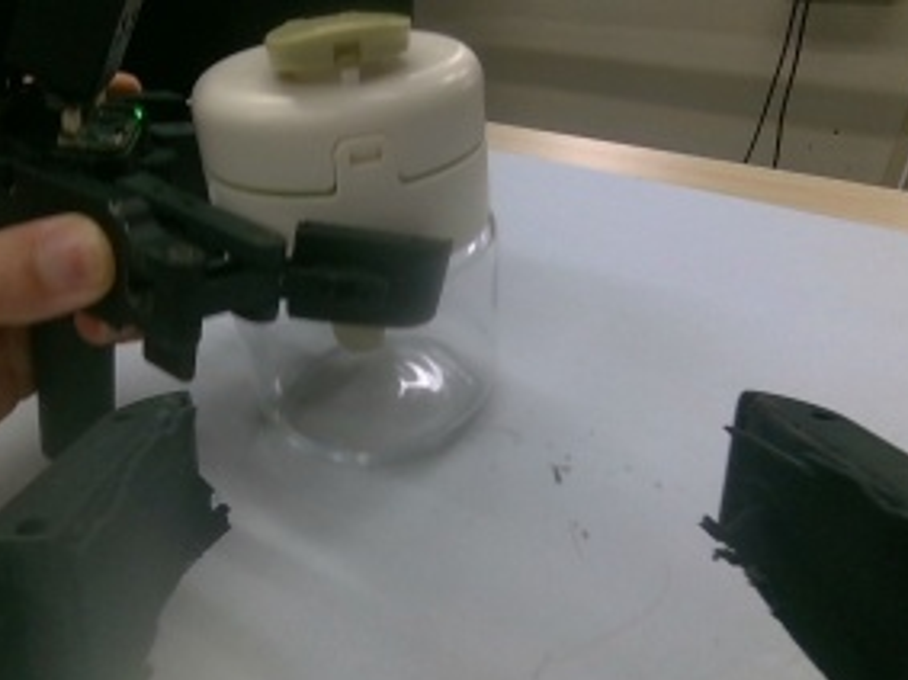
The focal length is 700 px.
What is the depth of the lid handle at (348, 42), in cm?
16.1
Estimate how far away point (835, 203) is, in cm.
38.9
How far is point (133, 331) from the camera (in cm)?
17.1
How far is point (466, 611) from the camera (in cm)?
18.0
